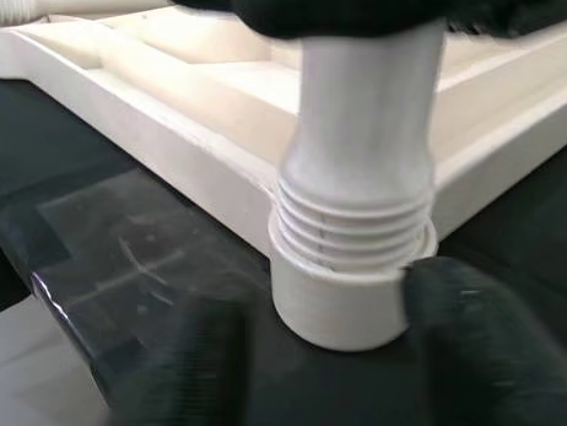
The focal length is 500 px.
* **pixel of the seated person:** Not in the image.
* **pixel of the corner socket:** (339, 298)
